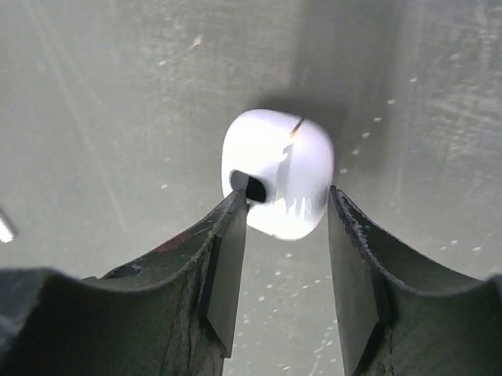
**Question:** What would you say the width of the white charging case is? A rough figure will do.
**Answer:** About 4 centimetres across.

